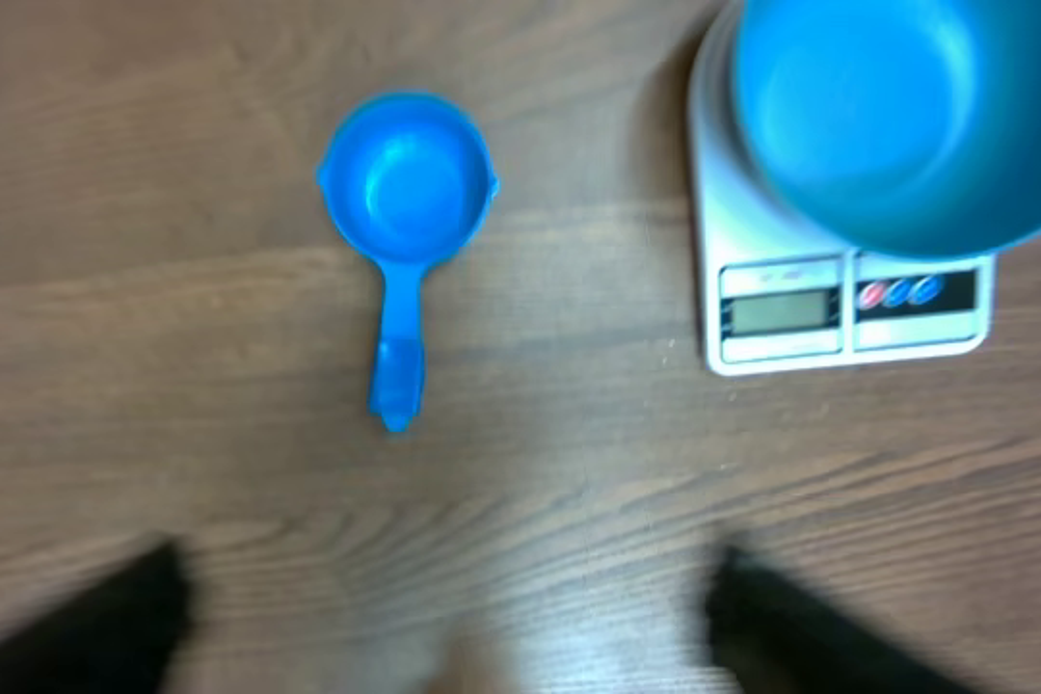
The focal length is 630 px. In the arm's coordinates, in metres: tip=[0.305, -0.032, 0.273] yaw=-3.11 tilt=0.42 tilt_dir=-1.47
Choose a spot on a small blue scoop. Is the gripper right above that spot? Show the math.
Small blue scoop: pixel (405, 174)
Going straight down, the gripper lands at: (472, 389)
Offset right in the picture: about -0.041 m
Offset up in the picture: about 0.124 m
Picture right, in the arm's axes = (cos(yaw), sin(yaw)) = (cos(-3.11), sin(-3.11)) = (-1.000, -0.032)
Picture up, in the arm's axes = (-sin(yaw), cos(yaw)) = (0.032, -1.000)
Move = offset right * picture right + offset up * picture up = -0.041 * (-1.000, -0.032) + 0.124 * (0.032, -1.000) = (0.045, -0.123) m
Target = tip + move = (0.305, -0.032) + (0.045, -0.123) = (0.350, -0.155) m
Distance to move = sqrt(0.045^2 + (-0.123)^2) = 0.131 m
Lined up (within 0.02 m)? 0.131 >= 0.02, so no
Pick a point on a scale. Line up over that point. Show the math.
Scale: pixel (816, 305)
Going straight down, the gripper lands at: (472, 389)
Offset right in the picture: about 0.190 m
Offset up in the picture: about 0.051 m
Picture right, in the arm's axes = (cos(yaw), sin(yaw)) = (cos(-3.11), sin(-3.11)) = (-1.000, -0.032)
Picture up, in the arm's axes = (-sin(yaw), cos(yaw)) = (0.032, -1.000)
Move = offset right * picture right + offset up * picture up = 0.190 * (-1.000, -0.032) + 0.051 * (0.032, -1.000) = (-0.188, -0.057) m
Target = tip + move = (0.305, -0.032) + (-0.188, -0.057) = (0.117, -0.089) m
Distance to move = sqrt((-0.188)^2 + (-0.057)^2) = 0.196 m
Lined up before the move (within 0.02 m)? 0.196 >= 0.02, so no
